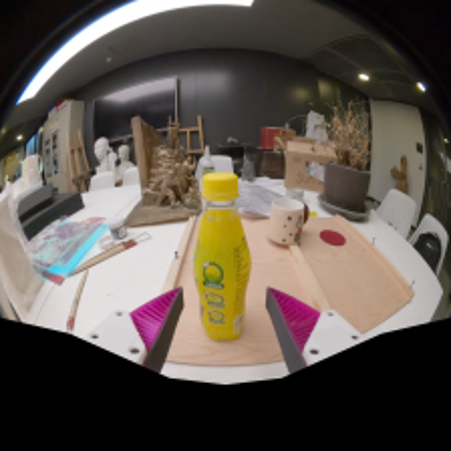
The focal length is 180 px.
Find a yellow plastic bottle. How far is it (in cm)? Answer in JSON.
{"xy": [222, 256], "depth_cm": 15.3}
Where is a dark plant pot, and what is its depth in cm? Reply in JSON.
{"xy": [347, 188], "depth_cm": 55.0}
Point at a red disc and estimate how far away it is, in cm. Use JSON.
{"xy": [335, 238], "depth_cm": 46.1}
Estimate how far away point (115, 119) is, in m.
1.92
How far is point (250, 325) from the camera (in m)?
0.24
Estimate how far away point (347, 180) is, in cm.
53.8
